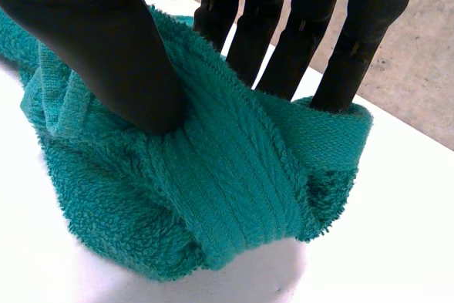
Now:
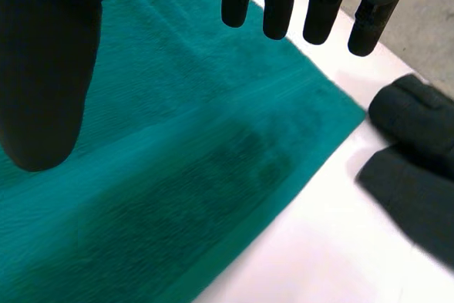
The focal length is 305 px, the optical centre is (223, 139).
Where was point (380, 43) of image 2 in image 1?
[427, 137]
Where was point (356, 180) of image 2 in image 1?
out of view
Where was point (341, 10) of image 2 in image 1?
[375, 105]
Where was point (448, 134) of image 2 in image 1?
out of view
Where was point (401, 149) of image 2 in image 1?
out of view
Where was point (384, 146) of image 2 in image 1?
out of view
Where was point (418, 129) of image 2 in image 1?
out of view
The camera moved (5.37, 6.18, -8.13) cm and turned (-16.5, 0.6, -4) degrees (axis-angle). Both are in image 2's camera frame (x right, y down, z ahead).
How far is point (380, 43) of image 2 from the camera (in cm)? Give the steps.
Match in image 1: (427, 137)
Lens distortion: small
Without the rotation = (427, 137) rotated by (16.5, -0.6, 4) degrees = (433, 62)
Parallax in x = 433 - 380 = 53 px
Pixels from centre = 433 - 223 = 210 px
Depth = (focal length * move right - pixels from centre * move ahead) / parallax = (305 * 5.37 - 210 * (-8.13)) / 53 = (1637.85 - (-1707.3)) / 53 = 3345.15 / 53 = 63.1 cm
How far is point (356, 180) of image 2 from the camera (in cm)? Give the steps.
Match in image 1: out of view, so can't triangulate
Depth by eye ~ 28.1 cm
